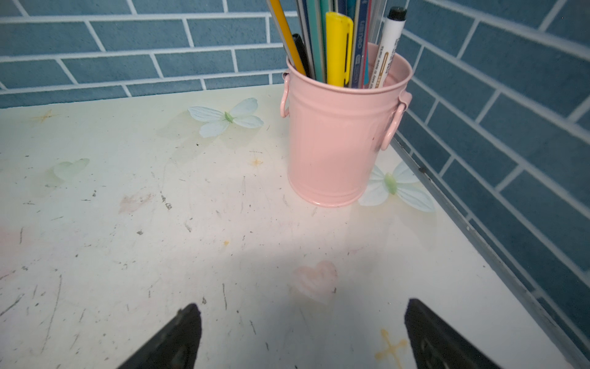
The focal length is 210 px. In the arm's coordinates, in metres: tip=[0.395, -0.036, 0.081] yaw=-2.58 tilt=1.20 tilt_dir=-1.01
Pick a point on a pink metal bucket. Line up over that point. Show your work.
Pink metal bucket: pixel (345, 122)
Going straight down, the gripper lands at: (296, 340)
Gap right in the image ≈ 0.031 m
Gap up in the image ≈ 0.108 m
Image right, in the arm's axes = (cos(yaw), sin(yaw)) = (cos(-2.58), sin(-2.58)) = (-0.846, -0.533)
Image up, in the arm's axes = (-sin(yaw), cos(yaw)) = (0.533, -0.846)
Move = gap right × image right + gap up × image up = 0.031 × (-0.846, -0.533) + 0.108 × (0.533, -0.846) = (0.031, -0.108) m
Target = tip + move = (0.395, -0.036) + (0.031, -0.108) = (0.426, -0.144) m
Distance to move = √(0.031² + (-0.108)²) = 0.112 m
Lined up to begin with (within 0.02 m)? 0.112 ≥ 0.02, so no
